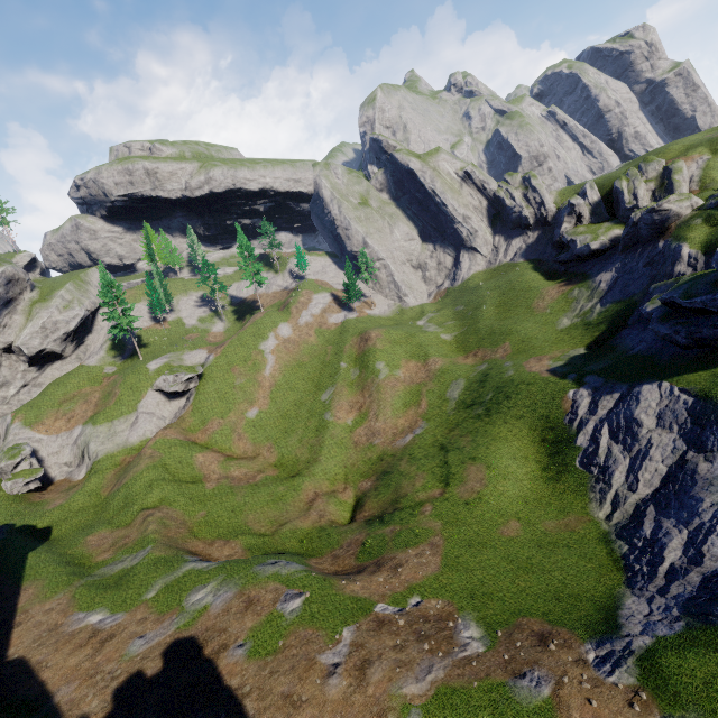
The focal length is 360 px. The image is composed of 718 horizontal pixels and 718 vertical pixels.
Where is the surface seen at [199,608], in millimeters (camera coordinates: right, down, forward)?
(-10221, 15960, 22953)

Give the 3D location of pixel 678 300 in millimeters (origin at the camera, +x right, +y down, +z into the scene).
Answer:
(26589, -4906, 29906)

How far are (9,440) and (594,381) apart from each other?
241 ft

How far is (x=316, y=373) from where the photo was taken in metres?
59.2

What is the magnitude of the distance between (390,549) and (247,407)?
33.1m

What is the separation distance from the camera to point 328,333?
2596 inches

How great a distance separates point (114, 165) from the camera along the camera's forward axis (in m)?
75.6

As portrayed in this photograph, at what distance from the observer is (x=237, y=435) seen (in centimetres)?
5066

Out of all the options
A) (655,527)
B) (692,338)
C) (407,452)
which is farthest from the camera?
(407,452)

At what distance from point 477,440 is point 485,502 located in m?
8.02

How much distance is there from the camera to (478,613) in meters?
20.7

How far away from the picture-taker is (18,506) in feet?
134

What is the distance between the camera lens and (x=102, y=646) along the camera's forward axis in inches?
857

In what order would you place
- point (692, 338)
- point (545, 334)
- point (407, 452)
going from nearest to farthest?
point (692, 338), point (407, 452), point (545, 334)

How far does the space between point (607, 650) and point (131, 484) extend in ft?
145

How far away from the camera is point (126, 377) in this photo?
57.0m

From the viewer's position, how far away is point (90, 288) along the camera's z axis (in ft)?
236

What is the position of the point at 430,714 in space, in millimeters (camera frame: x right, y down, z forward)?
(2977, 14836, 15000)

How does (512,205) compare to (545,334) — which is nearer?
(545,334)

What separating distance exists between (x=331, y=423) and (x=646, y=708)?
127 ft

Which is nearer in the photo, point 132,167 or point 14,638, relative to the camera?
point 14,638

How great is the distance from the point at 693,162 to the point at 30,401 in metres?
106

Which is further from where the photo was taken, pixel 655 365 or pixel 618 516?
pixel 655 365
